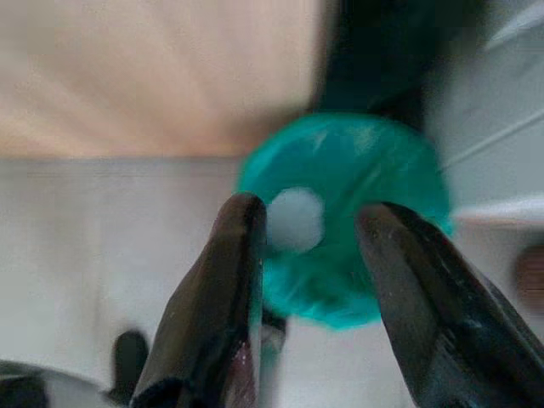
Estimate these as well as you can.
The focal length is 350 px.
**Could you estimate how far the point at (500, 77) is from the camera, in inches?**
~12.7 inches

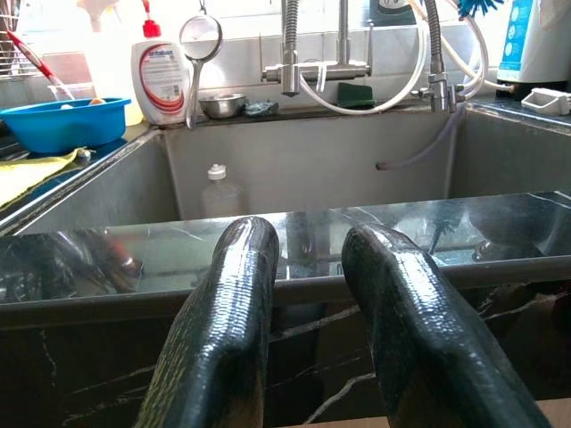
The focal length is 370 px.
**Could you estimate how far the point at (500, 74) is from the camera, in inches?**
~23.9 inches

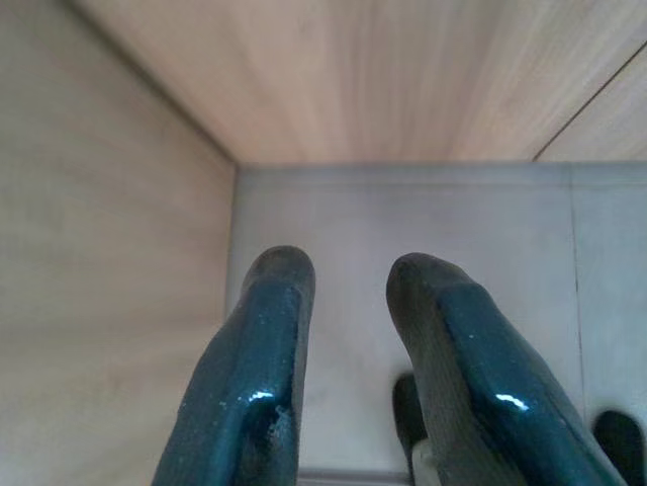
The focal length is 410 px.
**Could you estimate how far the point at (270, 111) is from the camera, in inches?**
~20.6 inches

